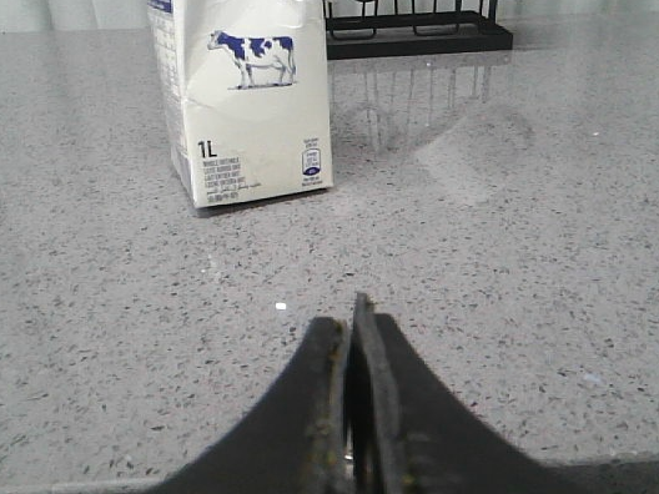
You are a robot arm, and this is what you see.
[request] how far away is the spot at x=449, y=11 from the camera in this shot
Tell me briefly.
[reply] Approximately 676 millimetres.
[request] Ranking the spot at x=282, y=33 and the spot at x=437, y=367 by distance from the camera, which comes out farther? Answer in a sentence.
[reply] The spot at x=282, y=33 is further.
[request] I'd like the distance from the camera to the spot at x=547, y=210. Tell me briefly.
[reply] About 302 millimetres from the camera.
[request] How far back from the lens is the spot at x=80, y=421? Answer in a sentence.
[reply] Its depth is about 198 millimetres.
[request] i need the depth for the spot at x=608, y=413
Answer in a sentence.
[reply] It's roughly 190 millimetres from the lens.
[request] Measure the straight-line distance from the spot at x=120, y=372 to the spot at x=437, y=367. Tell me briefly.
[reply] Somewhere around 109 millimetres.
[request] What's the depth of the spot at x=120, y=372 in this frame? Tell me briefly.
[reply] Approximately 216 millimetres.
